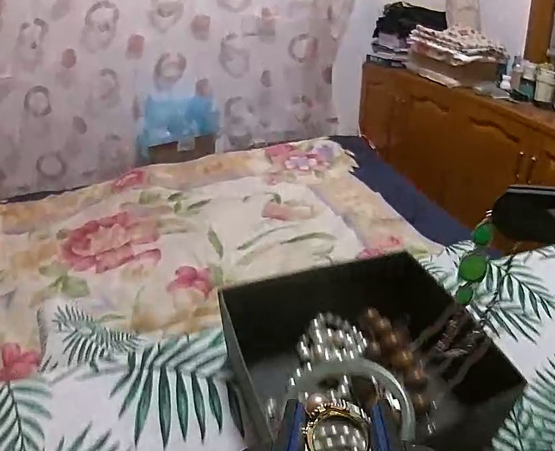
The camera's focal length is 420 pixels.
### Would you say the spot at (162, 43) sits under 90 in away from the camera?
yep

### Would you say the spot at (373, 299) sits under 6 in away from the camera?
nope

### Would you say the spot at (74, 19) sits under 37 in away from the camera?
nope

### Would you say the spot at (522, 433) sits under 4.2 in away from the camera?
nope

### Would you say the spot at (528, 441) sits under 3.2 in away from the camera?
nope

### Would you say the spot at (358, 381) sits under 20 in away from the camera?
yep

